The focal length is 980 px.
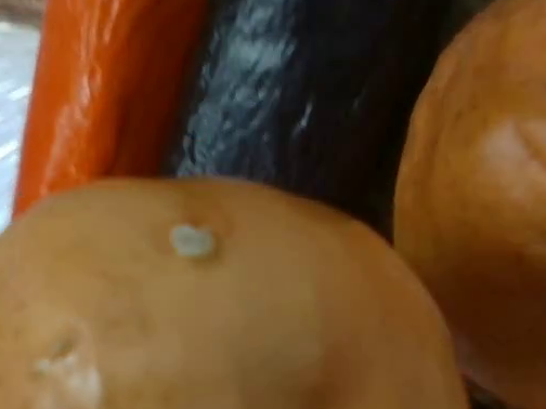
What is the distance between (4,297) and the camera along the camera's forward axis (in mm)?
89

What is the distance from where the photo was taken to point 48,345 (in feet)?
0.271

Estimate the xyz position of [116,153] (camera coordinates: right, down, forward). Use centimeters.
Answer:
(-2.1, -0.7, 13.4)

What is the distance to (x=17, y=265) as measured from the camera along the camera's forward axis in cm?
9.0

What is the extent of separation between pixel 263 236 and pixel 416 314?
0.019m

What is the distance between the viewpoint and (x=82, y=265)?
87 millimetres

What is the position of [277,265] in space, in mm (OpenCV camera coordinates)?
(0, 6, 90)

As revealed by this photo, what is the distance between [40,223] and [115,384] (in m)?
0.021

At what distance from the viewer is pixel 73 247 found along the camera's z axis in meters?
0.089

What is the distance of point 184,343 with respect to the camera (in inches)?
3.24

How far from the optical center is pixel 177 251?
88 millimetres

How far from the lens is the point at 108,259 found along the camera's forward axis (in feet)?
0.285

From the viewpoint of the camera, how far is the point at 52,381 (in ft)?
0.266

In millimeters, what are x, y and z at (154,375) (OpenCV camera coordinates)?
(-10, 14, 81)
